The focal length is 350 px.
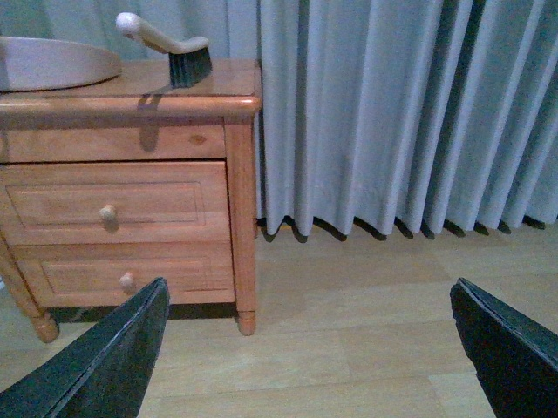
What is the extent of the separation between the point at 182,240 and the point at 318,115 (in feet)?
1.428

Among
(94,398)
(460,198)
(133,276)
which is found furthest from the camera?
(460,198)

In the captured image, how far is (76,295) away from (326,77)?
68.6 cm

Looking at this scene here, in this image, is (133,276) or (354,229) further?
(354,229)

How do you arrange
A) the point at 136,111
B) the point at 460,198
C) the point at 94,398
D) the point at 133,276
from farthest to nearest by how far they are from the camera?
the point at 460,198, the point at 133,276, the point at 136,111, the point at 94,398

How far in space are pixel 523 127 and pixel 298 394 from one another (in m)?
0.806

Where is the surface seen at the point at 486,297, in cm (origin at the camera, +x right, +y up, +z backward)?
(5.3, -2.2, -8.8)

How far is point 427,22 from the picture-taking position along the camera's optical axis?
72.5 centimetres

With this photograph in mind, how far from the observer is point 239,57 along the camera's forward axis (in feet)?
2.502

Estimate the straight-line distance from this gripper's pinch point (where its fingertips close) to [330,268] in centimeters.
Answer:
86.3

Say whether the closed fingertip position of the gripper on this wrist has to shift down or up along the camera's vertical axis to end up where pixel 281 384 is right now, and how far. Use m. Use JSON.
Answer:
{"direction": "down", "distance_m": 0.303}

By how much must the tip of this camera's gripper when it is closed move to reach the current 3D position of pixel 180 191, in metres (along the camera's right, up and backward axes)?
(-0.161, 0.056, -0.441)

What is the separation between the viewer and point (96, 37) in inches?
28.35

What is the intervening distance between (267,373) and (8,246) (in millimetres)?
510

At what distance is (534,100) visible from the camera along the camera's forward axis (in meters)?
0.804

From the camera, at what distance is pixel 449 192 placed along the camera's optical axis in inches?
36.33

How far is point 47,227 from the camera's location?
565 millimetres

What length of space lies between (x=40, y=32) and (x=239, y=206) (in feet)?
1.865

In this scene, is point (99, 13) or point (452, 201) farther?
point (452, 201)

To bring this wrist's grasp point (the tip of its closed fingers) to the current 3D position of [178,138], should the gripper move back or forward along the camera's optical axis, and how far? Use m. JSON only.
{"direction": "forward", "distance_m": 0.399}

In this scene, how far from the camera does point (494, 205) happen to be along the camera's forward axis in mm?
961

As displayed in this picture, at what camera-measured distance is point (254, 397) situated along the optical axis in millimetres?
631

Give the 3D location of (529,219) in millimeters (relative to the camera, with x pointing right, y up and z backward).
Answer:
(827, -21, -1134)

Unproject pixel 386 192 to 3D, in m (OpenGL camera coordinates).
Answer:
(0.282, 0.055, -0.908)

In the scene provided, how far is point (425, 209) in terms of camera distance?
3.217ft

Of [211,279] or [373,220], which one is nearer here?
[211,279]

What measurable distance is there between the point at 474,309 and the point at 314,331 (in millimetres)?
714
